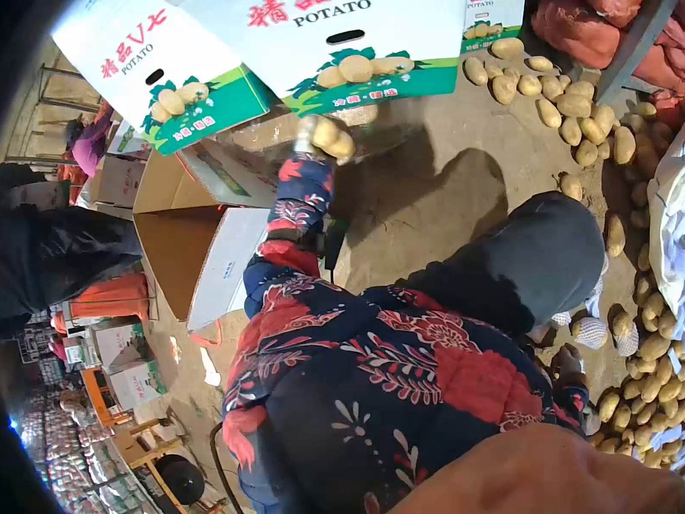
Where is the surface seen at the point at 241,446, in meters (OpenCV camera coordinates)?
(-0.065, 0.109, 0.118)

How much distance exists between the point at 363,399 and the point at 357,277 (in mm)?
700

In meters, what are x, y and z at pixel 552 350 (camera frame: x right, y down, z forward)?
(0.604, 0.280, 0.555)

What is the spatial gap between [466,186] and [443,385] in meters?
0.65

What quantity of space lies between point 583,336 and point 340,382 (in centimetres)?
74.9

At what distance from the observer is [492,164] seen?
2.076ft

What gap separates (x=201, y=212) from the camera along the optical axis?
23.00 inches

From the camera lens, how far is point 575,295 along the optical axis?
230mm

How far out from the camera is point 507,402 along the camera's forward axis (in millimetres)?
155

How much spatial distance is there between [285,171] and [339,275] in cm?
49.5

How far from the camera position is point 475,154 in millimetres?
653

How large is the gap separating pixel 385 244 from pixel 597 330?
69.4 cm

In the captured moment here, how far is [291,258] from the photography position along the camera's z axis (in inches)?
14.18

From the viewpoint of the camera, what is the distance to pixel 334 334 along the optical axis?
0.18 meters

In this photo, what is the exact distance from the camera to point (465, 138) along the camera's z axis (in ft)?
2.15

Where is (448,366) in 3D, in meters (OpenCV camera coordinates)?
(0.075, 0.081, 0.169)

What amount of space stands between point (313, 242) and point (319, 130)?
179mm

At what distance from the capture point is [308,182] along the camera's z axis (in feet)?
1.30
